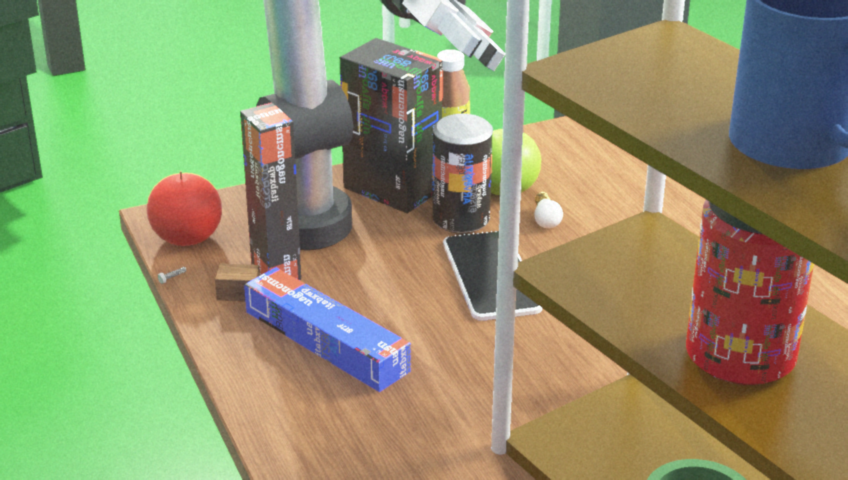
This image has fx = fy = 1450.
What's the depth to the jar seen at (745,302)?
(A) 104 centimeters
(B) 197 centimeters
A
Farther one, the box seen at (328,329) or the spot at pixel (41,451)?
(A) the box seen at (328,329)
(B) the spot at pixel (41,451)
B
How far into the scene is the block seen at (234,280), counting from the camera?
(A) 224 centimeters
(B) 151 centimeters
(C) 69 centimeters
(D) 102 centimeters
B
What's the camera depth reading for the spot at pixel (403,35)?
(A) 838 centimeters
(B) 391 centimeters
B
Tell me the distance from the viewpoint to the bulb seen at (547,211).
(A) 163 centimeters
(B) 84 centimeters
A
Between the spot at pixel (491,310) and the spot at pixel (711,422), which is nearer the lens?
(A) the spot at pixel (491,310)
(B) the spot at pixel (711,422)
B
How far away does the spot at pixel (451,103) sit from the point where this was shot?
(A) 172 centimeters
(B) 69 centimeters
(C) 271 centimeters
(D) 109 centimeters
A
what is distance of the spot at pixel (145,288) to the camera
(A) 192 centimeters
(B) 127 centimeters
(C) 438 centimeters
(D) 290 centimeters
D
